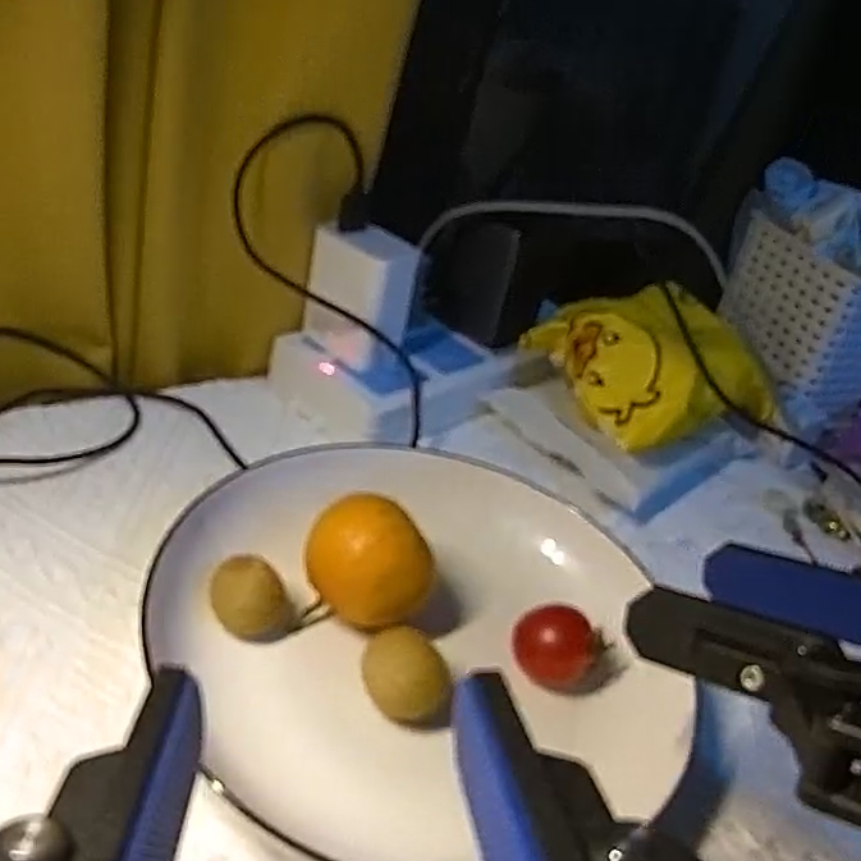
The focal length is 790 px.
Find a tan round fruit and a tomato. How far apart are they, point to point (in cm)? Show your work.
Tan round fruit: at (408, 679), depth ≈ 22.0 cm
Tomato: at (558, 645), depth ≈ 23.8 cm
Offset across the image ≈ 5.1 cm
Depth offset = 23.8 - 22.0 = 1.8 cm
Total distance = √(offset across the image² + depth offset²) = √(5.1² + 1.8²) = 5.4 cm
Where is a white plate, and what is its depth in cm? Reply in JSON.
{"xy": [302, 755], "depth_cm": 21.9}
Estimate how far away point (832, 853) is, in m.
0.211
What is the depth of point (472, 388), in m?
0.368
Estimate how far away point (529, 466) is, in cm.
35.7
